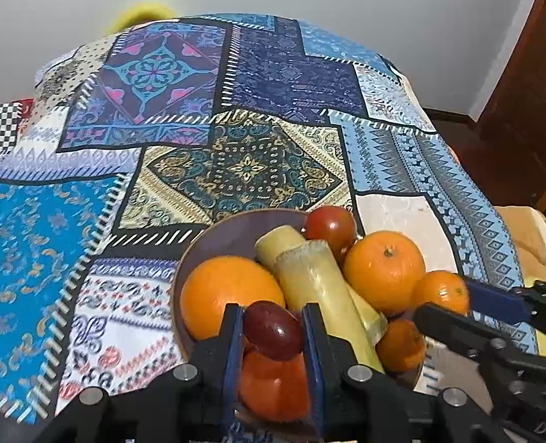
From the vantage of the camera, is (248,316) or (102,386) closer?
(248,316)

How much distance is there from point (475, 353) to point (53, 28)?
1.44 metres

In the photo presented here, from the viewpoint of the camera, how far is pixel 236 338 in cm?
9.6

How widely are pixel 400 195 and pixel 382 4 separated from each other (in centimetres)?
135.1

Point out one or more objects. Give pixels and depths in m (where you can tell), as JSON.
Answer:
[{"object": "grape", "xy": [273, 331], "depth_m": 0.107}, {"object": "plate", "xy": [192, 257]}]

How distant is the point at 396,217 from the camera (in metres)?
0.31

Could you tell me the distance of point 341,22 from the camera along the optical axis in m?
1.21

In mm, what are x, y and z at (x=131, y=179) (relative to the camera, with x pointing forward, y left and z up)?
(298, 145, 45)

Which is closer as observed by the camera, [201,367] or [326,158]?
[201,367]

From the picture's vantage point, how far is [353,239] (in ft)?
0.80

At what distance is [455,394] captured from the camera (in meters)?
0.06

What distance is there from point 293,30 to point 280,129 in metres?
0.31

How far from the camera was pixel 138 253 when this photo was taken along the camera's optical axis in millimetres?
231

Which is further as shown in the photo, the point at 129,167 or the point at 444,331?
the point at 129,167

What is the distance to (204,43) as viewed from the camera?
16.30 inches

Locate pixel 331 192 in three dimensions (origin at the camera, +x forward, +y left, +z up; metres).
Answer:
(0.328, -0.062, 0.031)

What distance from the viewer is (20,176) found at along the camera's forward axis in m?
0.29

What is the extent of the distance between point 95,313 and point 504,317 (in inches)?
10.29
